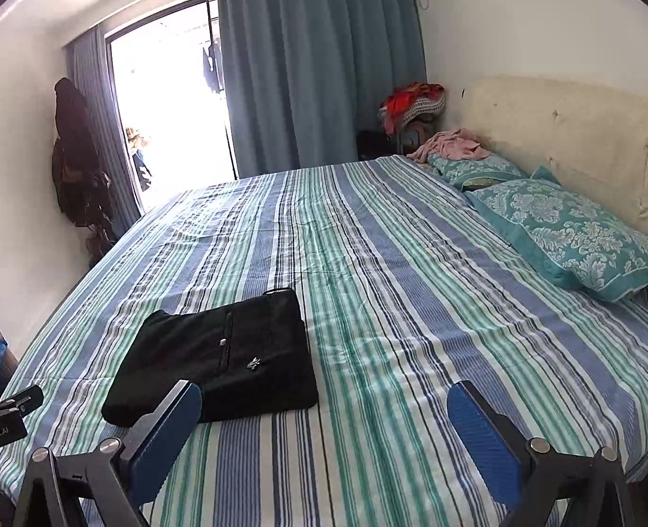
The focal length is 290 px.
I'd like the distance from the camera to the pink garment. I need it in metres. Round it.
1.3 m.
